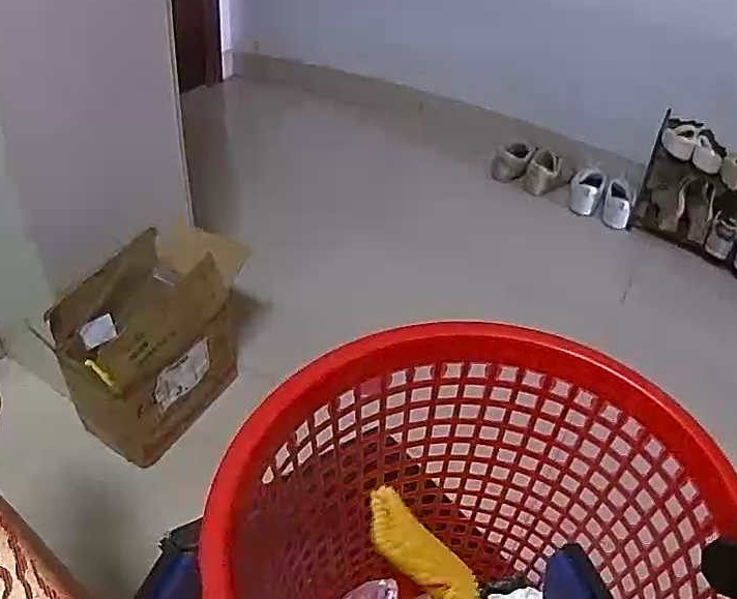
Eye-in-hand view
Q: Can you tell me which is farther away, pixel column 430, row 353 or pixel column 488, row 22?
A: Pixel column 488, row 22.
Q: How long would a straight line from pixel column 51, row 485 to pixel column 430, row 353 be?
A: 90.1 cm.
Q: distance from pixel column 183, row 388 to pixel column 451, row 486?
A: 76.1 cm.
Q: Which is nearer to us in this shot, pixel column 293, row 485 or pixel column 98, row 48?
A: Pixel column 293, row 485.
